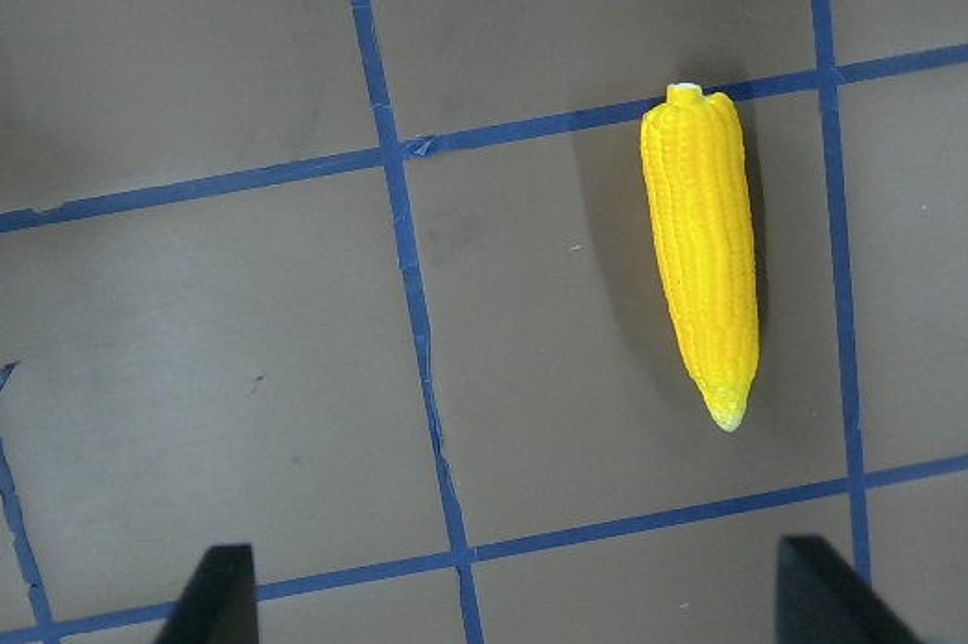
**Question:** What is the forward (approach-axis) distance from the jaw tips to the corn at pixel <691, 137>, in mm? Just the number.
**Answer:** 272

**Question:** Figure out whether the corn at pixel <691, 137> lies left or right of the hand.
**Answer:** right

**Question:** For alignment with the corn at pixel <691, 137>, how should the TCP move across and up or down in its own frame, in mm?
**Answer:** 106 to the right, then 86 up

